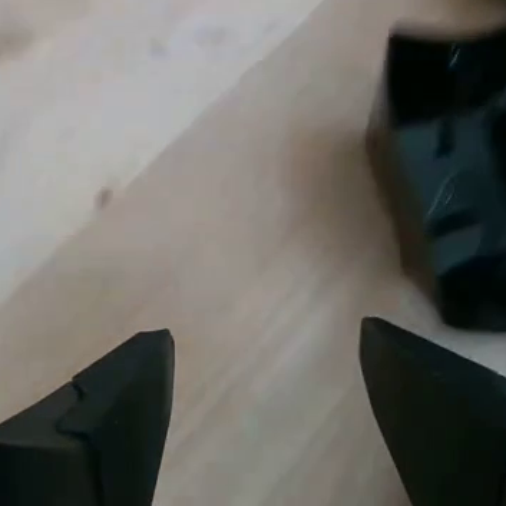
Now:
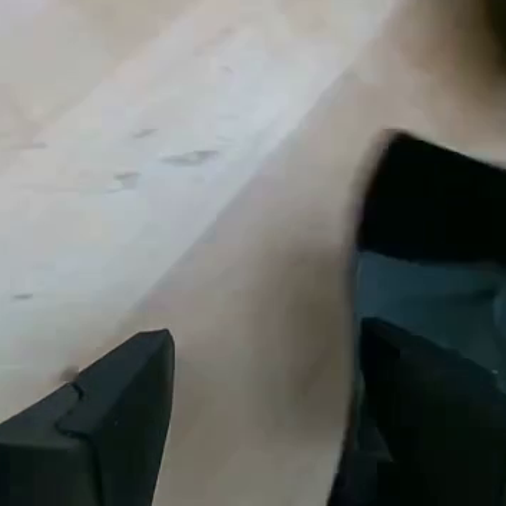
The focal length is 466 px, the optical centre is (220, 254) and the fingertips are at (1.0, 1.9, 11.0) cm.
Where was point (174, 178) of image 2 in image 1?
[198, 52]
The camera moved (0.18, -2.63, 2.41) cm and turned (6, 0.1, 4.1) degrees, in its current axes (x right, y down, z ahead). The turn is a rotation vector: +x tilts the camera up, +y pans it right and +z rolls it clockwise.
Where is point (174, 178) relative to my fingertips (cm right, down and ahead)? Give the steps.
In image 1: (198, 52)
Lens distortion: small
Without the rotation = (198, 52) rotated by (-6, -0.1, -4.1) degrees = (186, 110)
Shift in y = 110 - 178 = -68 px
Pixels from centre = 110 - 254 = -144 px
Depth = (focal length * move down - pixels from centre * move ahead) / shift = (466 * (-2.63) - (-144) * 2.41) / (-68) = (-1225.58 - (-347.04)) / (-68) = -878.54 / (-68) = 12.9 cm
Right of the camera = (x - centre x) * depth / focal length = (174 - 220) * 12.9 / 466 = -1.3 cm
Down from the camera = (y - centre y) * depth / focal length = (178 - 254) * 12.9 / 466 = -2.1 cm
Offset = (right, down, depth) - fingertips = (-1.3, -2.1, 12.9) - (1.0, 1.9, 11.0) = (-2.3, -4.0, 1.9) cm
Between the fingers? no
